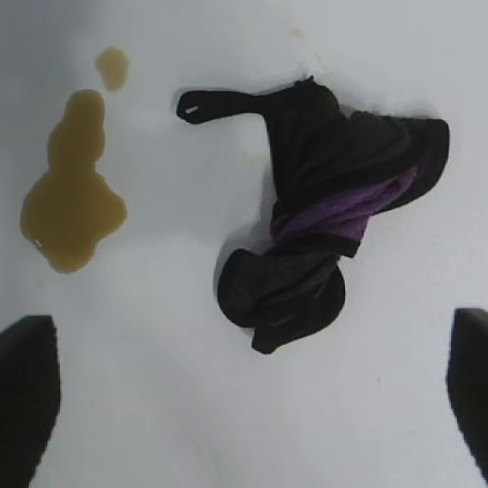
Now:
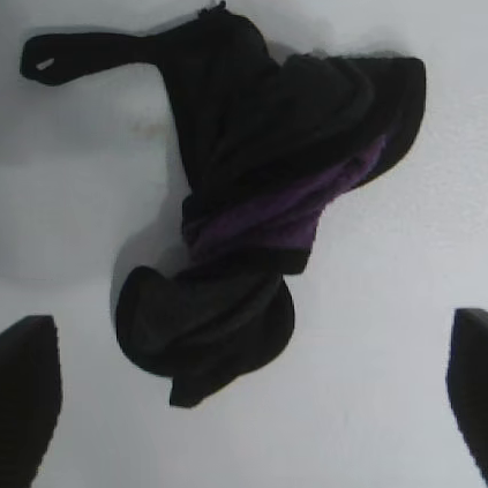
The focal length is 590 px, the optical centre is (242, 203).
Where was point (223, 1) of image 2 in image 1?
[312, 76]
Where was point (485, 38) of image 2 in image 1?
out of view
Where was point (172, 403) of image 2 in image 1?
[253, 348]
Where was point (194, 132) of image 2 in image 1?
[285, 159]
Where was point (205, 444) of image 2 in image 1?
[272, 391]
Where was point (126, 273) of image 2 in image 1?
[228, 254]
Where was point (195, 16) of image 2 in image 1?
[292, 85]
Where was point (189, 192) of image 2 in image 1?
[277, 199]
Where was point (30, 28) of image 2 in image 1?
[183, 86]
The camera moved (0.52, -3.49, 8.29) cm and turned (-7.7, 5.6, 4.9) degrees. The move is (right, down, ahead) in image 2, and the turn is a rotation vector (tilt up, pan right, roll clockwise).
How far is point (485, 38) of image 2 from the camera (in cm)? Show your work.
In image 1: out of view, so can't triangulate
Estimated depth ≈ 19.3 cm
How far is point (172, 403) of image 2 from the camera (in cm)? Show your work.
In image 1: (253, 348)
Lens distortion: small
Without the rotation = (253, 348) rotated by (7.7, -5.6, -4.9) degrees = (204, 267)
Parallax in y = 267 − 403 = -136 px
Pixels from centre = 267 − 203 = 64 px
Depth = (focal length × move down − pixels from centre × move ahead) ÷ parallax = (590 × (-3.49) − 64 × 8.29) ÷ (-136) = (-2059.1 − 530.56) ÷ (-136) = -2589.66 ÷ (-136) = 19.0 cm
